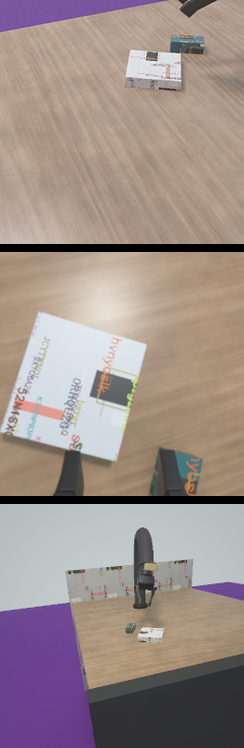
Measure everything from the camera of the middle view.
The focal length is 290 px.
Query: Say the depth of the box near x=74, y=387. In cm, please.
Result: 22.6
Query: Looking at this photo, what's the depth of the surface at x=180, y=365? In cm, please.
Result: 26.6
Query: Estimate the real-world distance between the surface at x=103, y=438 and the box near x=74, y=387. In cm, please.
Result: 4.5
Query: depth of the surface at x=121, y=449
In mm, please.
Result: 250
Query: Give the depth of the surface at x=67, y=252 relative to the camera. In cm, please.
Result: 25.9
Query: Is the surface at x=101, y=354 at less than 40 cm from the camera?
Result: Yes.
